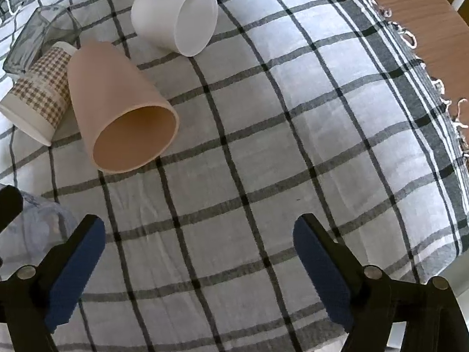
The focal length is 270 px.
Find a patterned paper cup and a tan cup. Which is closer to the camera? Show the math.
Patterned paper cup: at (37, 103), depth: about 21.2 cm
Tan cup: at (123, 107), depth: about 17.3 cm
Compare the depths: 17.3 < 21.2
Closer: tan cup
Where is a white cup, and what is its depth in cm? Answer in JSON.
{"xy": [176, 17], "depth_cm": 20.4}
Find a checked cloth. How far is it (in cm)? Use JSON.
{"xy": [306, 107], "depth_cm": 22.2}
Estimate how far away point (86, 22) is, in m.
0.314
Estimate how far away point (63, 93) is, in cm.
23.7
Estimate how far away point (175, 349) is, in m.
0.178
